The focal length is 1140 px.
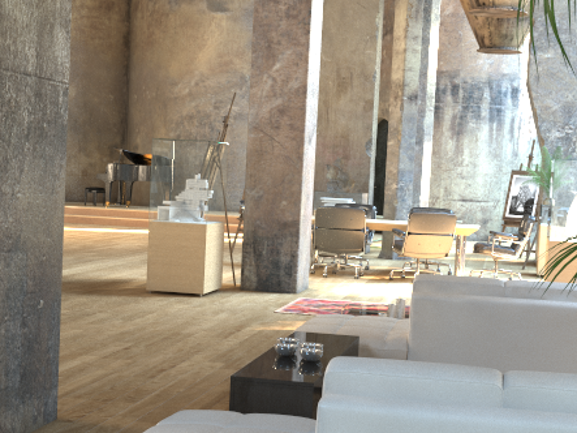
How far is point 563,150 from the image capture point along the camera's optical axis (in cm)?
1778

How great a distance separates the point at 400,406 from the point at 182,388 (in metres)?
3.49

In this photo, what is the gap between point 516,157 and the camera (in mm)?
25103

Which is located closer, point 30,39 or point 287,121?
point 30,39

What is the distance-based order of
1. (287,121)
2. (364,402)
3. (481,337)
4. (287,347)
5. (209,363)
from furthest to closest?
(287,121), (209,363), (481,337), (287,347), (364,402)

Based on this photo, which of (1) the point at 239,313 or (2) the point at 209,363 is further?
(1) the point at 239,313

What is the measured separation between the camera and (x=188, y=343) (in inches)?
325

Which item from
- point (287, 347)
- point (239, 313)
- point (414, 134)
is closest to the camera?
point (287, 347)

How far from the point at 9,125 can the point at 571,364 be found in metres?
3.33

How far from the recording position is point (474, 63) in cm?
2488

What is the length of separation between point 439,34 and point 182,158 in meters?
19.5

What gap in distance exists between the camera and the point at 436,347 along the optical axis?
6.46m

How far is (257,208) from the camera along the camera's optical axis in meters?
12.1

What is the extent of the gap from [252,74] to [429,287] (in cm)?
595

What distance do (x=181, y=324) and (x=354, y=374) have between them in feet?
19.8

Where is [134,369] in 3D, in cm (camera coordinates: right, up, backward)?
(-96, -95, -708)

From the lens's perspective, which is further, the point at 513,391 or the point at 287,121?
the point at 287,121

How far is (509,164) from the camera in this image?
987 inches

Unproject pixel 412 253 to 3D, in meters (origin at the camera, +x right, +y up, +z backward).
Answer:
(1.52, -0.46, -14.07)

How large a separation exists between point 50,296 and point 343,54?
45.7ft

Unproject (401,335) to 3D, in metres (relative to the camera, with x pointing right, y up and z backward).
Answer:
(0.65, -0.69, -6.58)

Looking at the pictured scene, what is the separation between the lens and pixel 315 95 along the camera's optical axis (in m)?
12.5

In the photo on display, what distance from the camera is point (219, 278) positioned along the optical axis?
1191cm
